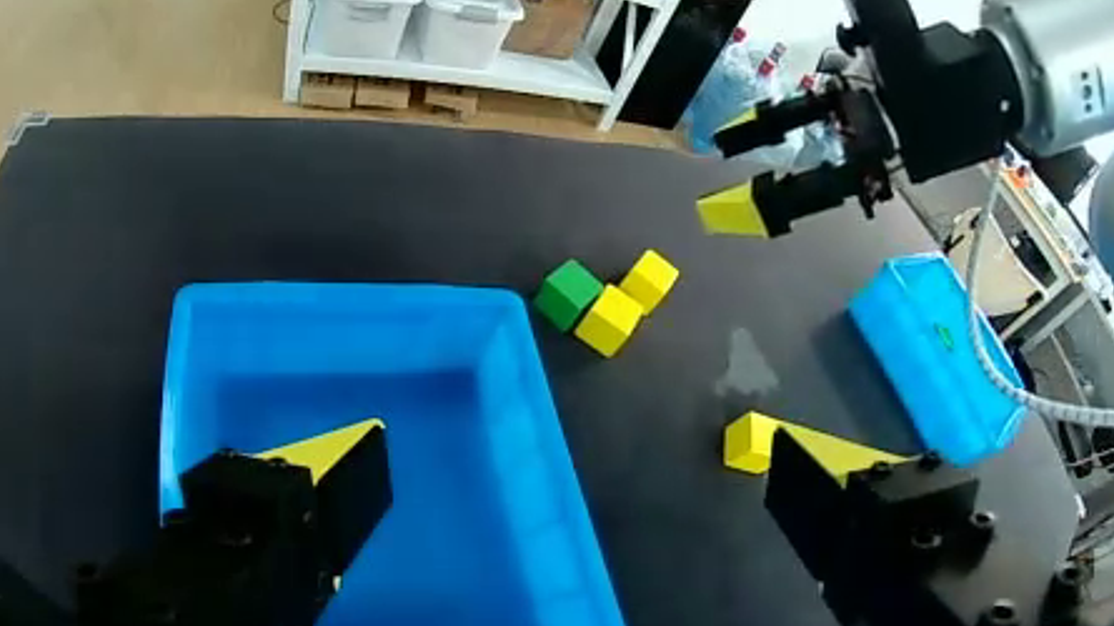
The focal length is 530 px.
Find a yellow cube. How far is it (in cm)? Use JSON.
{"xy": [612, 316], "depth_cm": 33.5}
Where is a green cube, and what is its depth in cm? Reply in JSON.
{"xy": [567, 291], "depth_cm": 33.6}
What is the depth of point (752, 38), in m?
2.434
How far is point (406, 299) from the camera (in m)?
0.235
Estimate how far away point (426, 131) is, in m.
0.427
